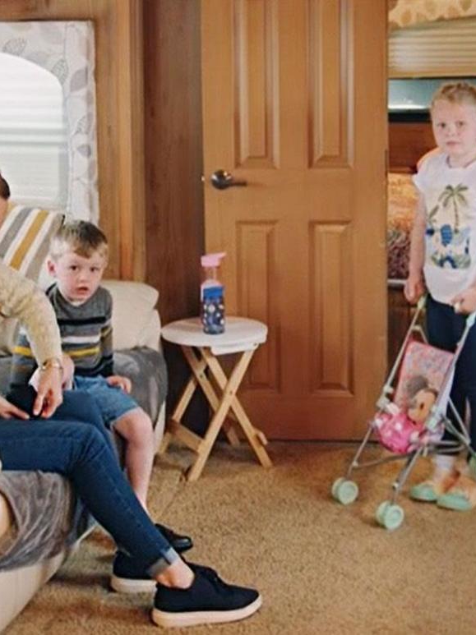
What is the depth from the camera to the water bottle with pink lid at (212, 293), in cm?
505.5
